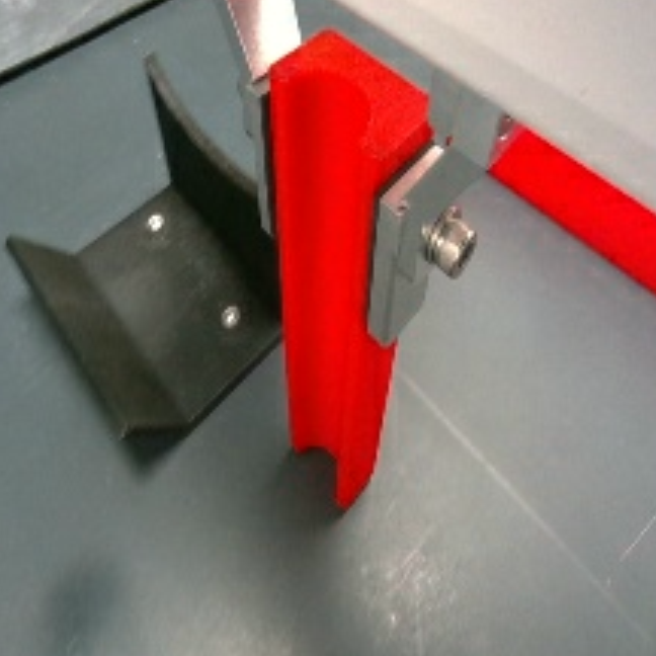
I want to know how far pixel (50, 232) is from the camera.
[A] 30 cm [B] 14 cm
A
How far from the camera would you say pixel (648, 171) is?
[A] 3 cm [B] 6 cm
B
When you look at this picture and think about how far things are from the camera, which would you say is nearer, pixel (441, 627) or pixel (19, 1)?
[A] pixel (19, 1) [B] pixel (441, 627)
B
